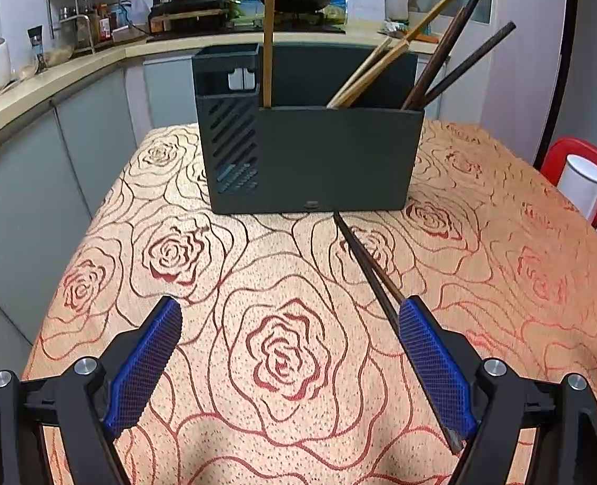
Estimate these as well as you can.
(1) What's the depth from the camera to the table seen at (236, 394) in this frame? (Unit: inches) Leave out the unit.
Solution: 7.4
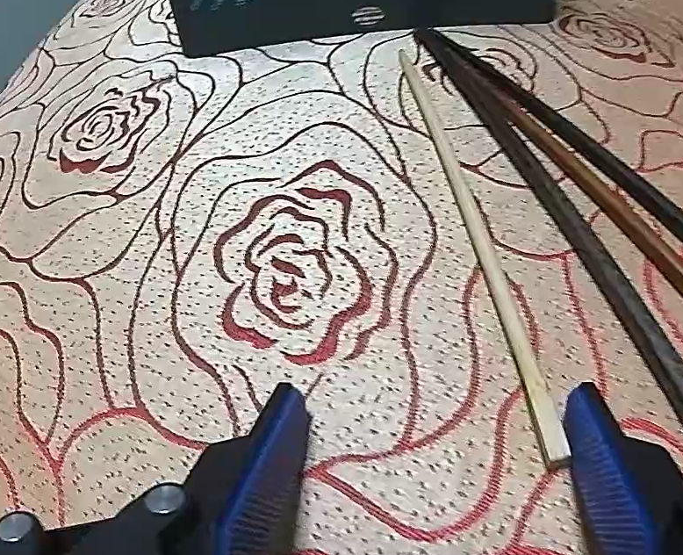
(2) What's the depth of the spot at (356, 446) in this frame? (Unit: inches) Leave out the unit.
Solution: 4.9
